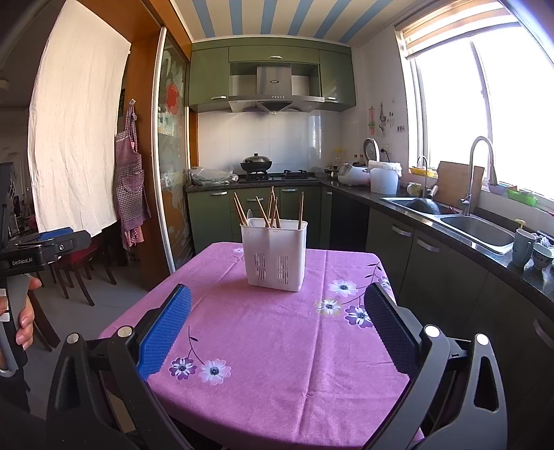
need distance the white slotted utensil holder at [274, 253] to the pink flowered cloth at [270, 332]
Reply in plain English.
It's about 0.6 ft.
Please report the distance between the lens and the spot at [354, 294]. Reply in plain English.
Approximately 1.5 ft.
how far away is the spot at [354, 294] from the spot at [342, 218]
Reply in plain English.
Roughly 3.8 ft.
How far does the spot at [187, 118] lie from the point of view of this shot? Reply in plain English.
About 6.0 ft from the camera.
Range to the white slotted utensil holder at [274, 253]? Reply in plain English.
That's 1.5 ft.
